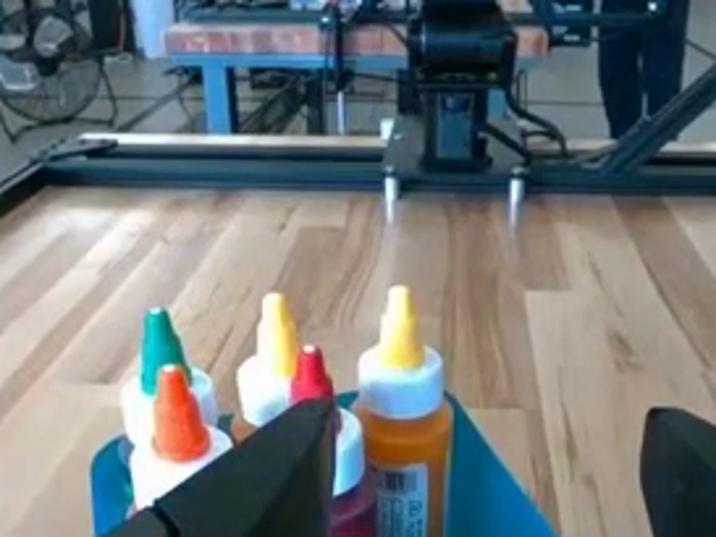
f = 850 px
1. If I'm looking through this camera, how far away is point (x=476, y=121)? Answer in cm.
73.2cm
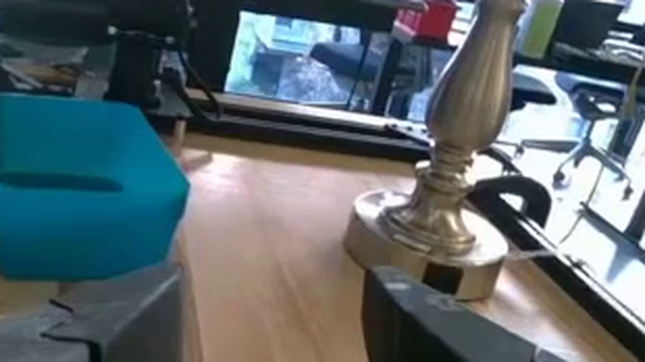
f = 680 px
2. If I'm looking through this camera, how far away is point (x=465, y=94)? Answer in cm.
51.8cm
